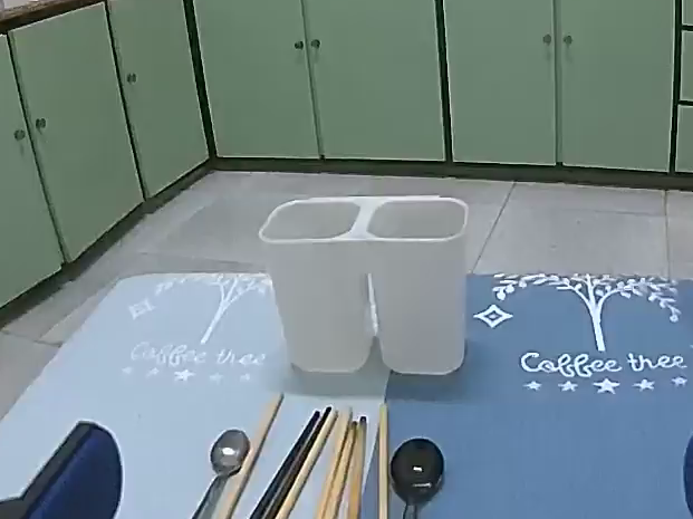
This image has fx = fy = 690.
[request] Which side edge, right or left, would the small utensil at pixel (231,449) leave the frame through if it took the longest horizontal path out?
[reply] Right
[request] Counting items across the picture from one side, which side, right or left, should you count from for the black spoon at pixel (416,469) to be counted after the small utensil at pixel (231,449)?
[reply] Left
